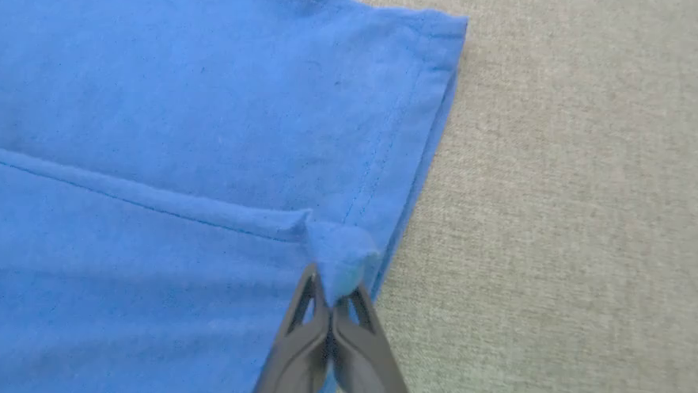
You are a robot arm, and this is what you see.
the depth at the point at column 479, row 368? Its depth is about 12.6 cm.
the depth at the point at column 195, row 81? Its depth is about 16.1 cm.
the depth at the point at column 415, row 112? Its depth is about 15.9 cm.
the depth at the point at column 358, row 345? Its depth is about 7.2 cm.
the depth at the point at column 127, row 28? Its depth is about 16.9 cm.
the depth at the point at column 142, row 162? Its depth is about 14.3 cm.
